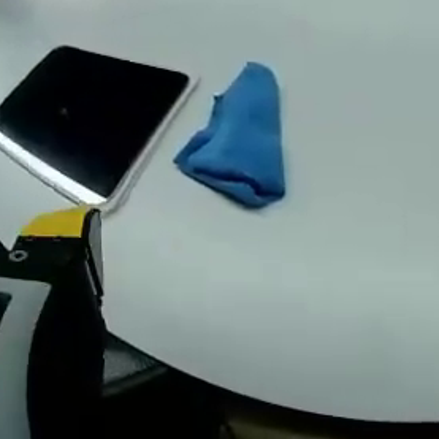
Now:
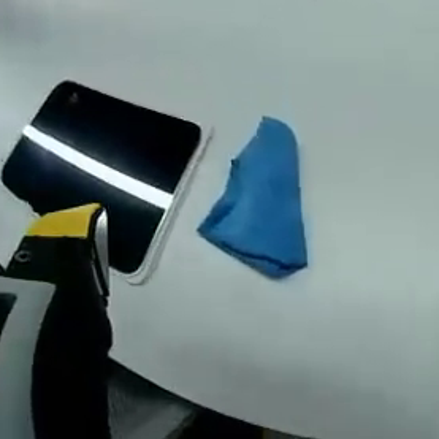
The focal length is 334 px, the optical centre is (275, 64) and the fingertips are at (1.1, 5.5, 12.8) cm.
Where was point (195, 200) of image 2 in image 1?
[175, 135]
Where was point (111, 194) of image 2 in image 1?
[93, 135]
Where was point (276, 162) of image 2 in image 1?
[257, 96]
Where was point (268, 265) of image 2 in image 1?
[244, 189]
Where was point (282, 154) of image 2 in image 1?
[264, 91]
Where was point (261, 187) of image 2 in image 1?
[241, 118]
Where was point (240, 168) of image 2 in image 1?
[222, 103]
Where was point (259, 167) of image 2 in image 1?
[240, 100]
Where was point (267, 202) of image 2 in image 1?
[245, 131]
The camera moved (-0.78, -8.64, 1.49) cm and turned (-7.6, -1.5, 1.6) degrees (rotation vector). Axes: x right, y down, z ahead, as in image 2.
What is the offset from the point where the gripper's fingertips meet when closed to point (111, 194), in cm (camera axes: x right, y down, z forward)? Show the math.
Same point in image 1: (93, 135)
Lens distortion: too large to triangulate
Depth by eye ≈ 25.9 cm
Right of the camera ≈ -14.8 cm
Down from the camera ≈ 11.7 cm
From the fingertips = (right, down, depth) - fingertips = (-14.8, 11.7, 25.9) - (1.1, 5.5, 12.8) = (-15.9, 6.2, 13.1) cm
Would closing now pinch that exact spot? no
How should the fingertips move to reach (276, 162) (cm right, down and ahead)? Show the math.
Same point in image 1: (257, 96)
Lens distortion: small
Without the rotation = (257, 96) rotated by (7.6, 1.5, -1.6) degrees = (266, 52)
Disparity in y = 52 - 162 = -110 px
Pixels from centre = 52 - 64 = -12 px
Depth = (focal length × move down - pixels from centre × move ahead) / disparity = (334 × (-8.64) - (-12) × 1.49) / (-110) = (-2885.76 - (-17.88)) / (-110) = -2867.88 / (-110) = 26.1 cm
Right of the camera ≈ 0.1 cm
Down from the camera ≈ 7.9 cm
From the fingertips = (right, down, depth) - fingertips = (0.1, 7.9, 26.1) - (1.1, 5.5, 12.8) = (-1.0, 2.4, 13.3) cm
Would closing now pinch that exact spot? no
